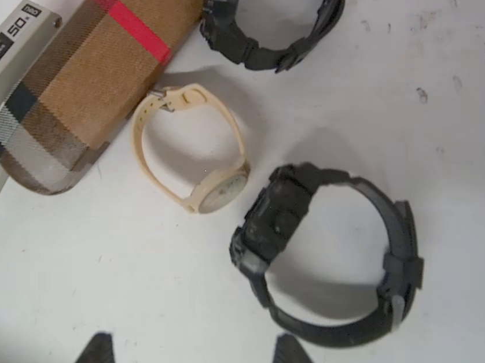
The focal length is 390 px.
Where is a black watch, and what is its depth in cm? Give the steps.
Location: (281, 206)
Edge pixels: (247, 212), (412, 302)
Size in the image = √((412 − 247)² + (302 − 212)²) = 188 px
Physical size ≈ 8.0 cm
Depth = focal length × physical size ÷ size in the image = 390 × 8.0 ÷ 188 = 16.6 cm
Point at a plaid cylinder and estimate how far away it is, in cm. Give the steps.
Location: (96, 71)
Edge pixels: (57, 33), (142, 97)
Size in the image = √((142 − 57)² + (97 − 33)²) = 106 px
Physical size ≈ 5.9 cm
Depth = focal length × physical size ÷ size in the image = 390 × 5.9 ÷ 106 = 21.7 cm
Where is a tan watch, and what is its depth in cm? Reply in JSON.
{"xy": [223, 184], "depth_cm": 19.2}
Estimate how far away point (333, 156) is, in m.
0.211
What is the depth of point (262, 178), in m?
0.217
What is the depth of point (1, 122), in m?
0.223
